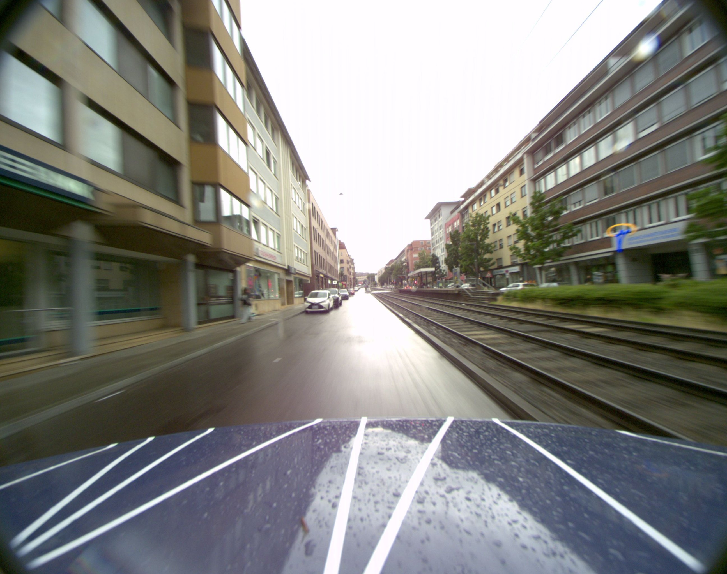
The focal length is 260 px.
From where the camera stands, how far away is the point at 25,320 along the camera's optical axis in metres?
5.52

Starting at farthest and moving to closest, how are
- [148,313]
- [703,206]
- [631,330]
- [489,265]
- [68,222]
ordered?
1. [489,265]
2. [703,206]
3. [148,313]
4. [631,330]
5. [68,222]

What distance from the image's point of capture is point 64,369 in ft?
17.2

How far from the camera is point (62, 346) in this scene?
18.0ft

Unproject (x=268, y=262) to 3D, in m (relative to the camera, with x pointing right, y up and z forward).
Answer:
(-6.28, 1.81, 16.64)

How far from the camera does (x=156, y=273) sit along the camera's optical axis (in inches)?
360

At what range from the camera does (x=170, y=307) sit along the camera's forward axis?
919 cm

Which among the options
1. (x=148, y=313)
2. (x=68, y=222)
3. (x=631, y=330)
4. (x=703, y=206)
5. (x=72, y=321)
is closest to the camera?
(x=68, y=222)

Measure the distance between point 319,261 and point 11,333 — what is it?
31.8 meters

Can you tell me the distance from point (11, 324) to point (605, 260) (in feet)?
108

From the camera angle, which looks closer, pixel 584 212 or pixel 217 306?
pixel 217 306

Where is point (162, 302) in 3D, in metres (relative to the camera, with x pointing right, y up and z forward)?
(-7.30, -0.45, 9.20)

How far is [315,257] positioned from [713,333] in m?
32.1

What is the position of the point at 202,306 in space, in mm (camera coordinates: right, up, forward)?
(-6495, -673, 10210)

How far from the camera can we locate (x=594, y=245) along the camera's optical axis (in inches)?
878

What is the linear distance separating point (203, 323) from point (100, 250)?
468 centimetres

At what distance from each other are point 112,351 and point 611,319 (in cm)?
1505

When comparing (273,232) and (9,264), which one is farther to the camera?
(273,232)

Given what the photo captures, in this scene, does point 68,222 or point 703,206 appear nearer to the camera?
point 68,222

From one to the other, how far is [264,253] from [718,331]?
18.2 m

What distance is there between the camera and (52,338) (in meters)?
5.97

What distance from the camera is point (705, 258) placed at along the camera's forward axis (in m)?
15.0

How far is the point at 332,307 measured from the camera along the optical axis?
18.7 metres
